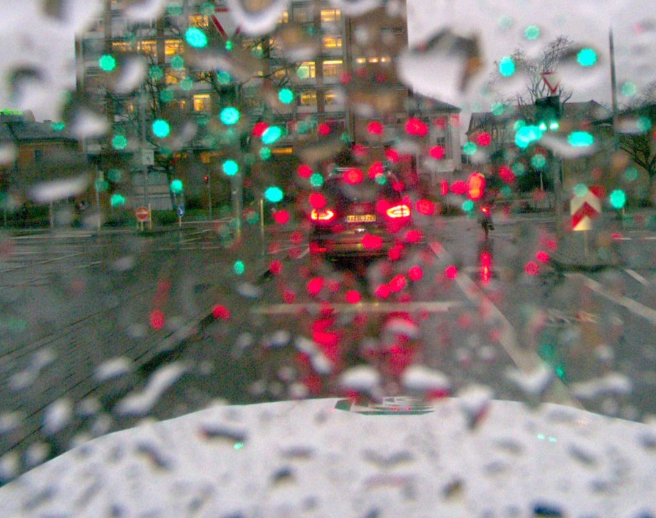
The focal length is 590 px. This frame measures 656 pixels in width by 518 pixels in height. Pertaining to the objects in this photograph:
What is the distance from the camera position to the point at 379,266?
9.66 meters

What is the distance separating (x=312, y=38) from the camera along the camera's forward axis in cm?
1038

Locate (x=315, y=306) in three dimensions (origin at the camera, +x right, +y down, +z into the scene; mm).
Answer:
(-167, 725, 9760)

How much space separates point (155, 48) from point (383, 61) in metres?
67.6

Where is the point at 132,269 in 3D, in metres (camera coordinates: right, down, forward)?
(-8.61, 0.33, 27.52)

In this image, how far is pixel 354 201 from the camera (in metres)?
9.71

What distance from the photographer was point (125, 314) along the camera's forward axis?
6.96m

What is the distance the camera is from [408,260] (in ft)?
31.7

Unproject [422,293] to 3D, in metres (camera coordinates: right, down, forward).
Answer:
(1.55, 0.53, 9.68)

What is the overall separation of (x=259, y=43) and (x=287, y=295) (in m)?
4.41

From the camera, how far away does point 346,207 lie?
9787mm

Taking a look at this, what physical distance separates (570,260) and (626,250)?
928 mm

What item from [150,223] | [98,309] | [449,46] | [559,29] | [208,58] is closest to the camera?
[98,309]

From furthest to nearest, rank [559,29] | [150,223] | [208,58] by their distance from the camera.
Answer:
[150,223] > [208,58] > [559,29]

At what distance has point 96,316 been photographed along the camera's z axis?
22.6 feet

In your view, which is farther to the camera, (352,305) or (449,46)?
(449,46)

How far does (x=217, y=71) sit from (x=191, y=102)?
711mm

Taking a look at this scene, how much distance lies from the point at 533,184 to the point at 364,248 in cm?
325

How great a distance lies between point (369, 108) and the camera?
2923 inches

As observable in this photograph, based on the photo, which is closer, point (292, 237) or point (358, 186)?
point (358, 186)

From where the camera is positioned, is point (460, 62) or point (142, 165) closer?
point (460, 62)

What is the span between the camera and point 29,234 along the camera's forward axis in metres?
31.9

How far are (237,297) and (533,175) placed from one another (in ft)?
18.3
